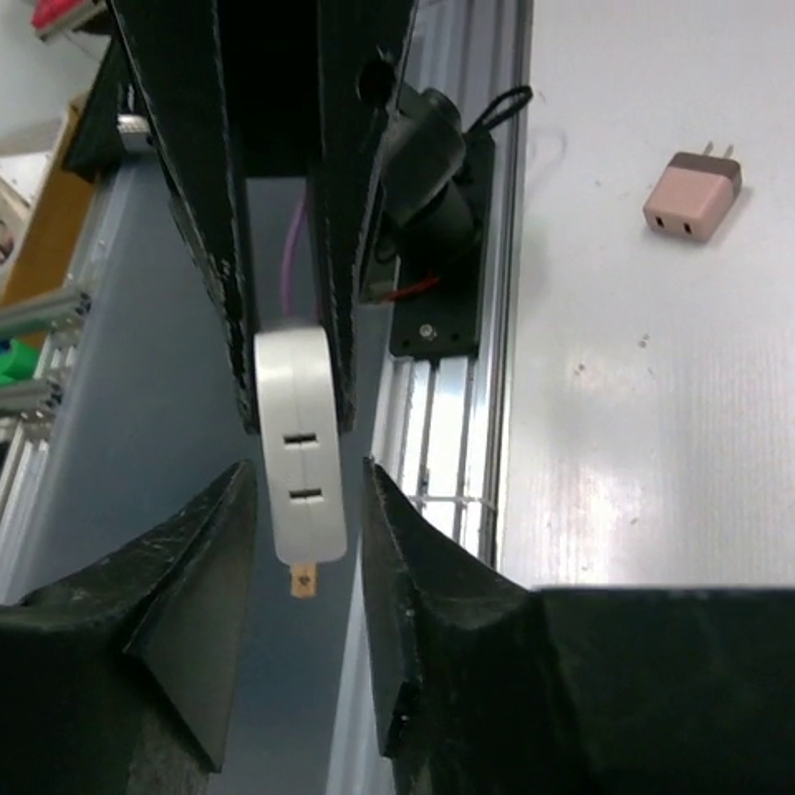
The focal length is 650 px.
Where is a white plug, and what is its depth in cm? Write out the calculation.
Position in the image: (292, 356)
Edges: (289, 329), (311, 563)
Apparent size = √((311 - 289)² + (563 - 329)²) = 235 px
Physical size ≈ 5.4 cm
Depth = focal length · physical size / apparent size = 650 · 5.4 / 235 = 14.9 cm
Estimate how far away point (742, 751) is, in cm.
2.9
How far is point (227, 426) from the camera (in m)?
0.579
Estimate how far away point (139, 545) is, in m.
0.095
